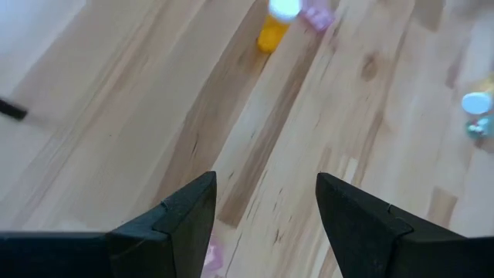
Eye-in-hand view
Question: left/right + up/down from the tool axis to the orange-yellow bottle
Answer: right 12 mm, up 74 mm

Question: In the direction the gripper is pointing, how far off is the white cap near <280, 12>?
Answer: 138 mm

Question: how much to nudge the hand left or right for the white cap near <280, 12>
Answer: right 16 mm

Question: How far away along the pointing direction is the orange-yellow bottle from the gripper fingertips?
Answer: 158 mm

